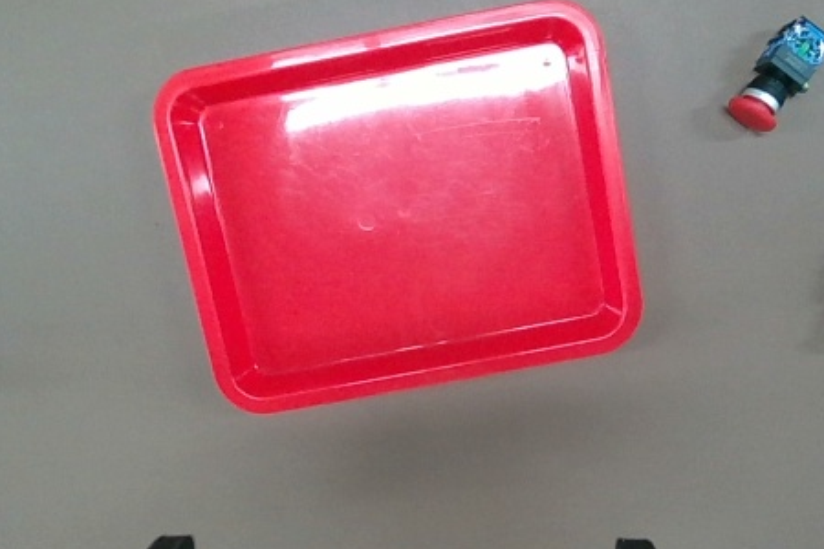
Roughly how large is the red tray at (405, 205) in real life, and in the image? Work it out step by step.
Physical span ≈ 32.9 cm
Edges: (184, 249), (621, 168)
Span in the image = √((621 - 184)² + (249 - 168)²) = 444 px
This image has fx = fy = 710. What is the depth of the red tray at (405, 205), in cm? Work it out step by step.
Depth = focal length · physical span / span in the image = 710 · 32.9 / 444 = 52.6 cm
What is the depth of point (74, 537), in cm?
59.1
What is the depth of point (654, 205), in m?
0.552
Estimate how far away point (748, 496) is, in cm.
58.6
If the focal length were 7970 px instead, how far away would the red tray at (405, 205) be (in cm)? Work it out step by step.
Depth = focal length · physical span / span in the image = 7970 · 32.9 / 444 = 590.6 cm
